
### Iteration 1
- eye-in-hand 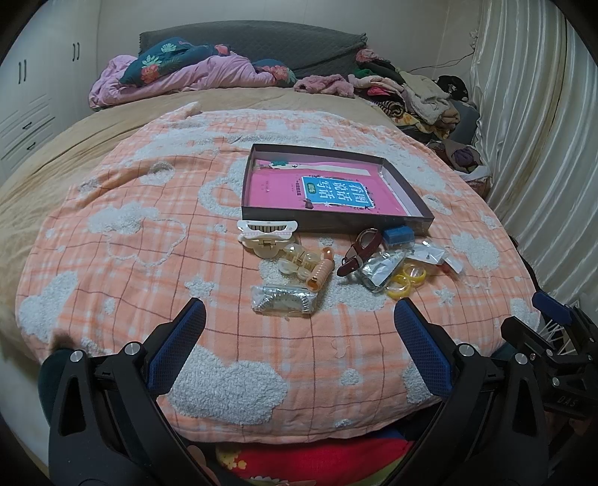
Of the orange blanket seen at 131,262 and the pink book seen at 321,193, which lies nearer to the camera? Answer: orange blanket
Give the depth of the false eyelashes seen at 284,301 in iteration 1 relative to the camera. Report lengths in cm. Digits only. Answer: 23.4

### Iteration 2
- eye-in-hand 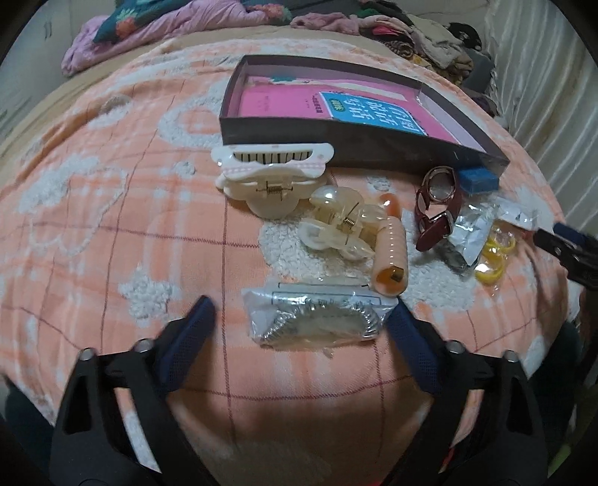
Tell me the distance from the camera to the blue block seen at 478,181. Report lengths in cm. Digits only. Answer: 15.7

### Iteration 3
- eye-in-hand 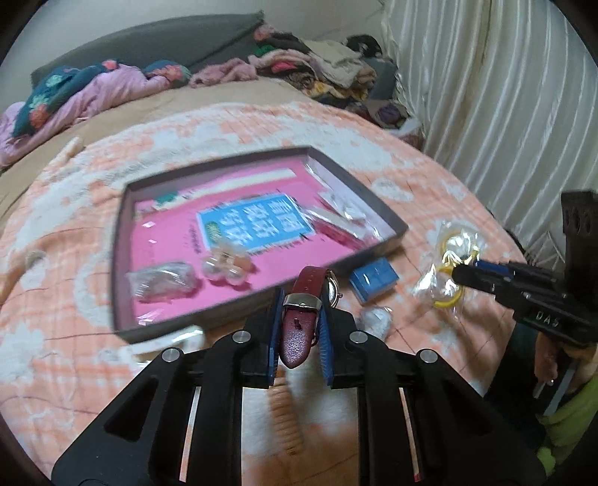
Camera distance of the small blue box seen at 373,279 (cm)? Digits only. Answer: 21.0
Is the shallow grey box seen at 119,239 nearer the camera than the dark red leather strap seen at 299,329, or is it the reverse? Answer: dark red leather strap
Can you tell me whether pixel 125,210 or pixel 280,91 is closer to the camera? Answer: pixel 125,210
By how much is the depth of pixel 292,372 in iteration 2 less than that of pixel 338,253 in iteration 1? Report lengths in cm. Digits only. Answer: 21.3

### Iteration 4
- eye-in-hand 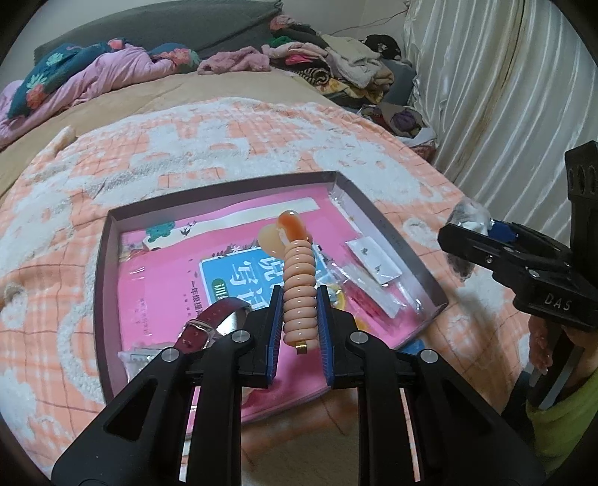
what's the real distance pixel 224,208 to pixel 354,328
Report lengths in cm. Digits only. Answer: 22.3
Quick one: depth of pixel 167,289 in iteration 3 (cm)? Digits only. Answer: 18.1
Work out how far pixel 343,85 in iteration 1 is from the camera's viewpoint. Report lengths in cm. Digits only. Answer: 131.8
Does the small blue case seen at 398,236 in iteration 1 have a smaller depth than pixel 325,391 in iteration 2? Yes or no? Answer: No
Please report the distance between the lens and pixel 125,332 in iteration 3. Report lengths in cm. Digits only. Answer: 12.4
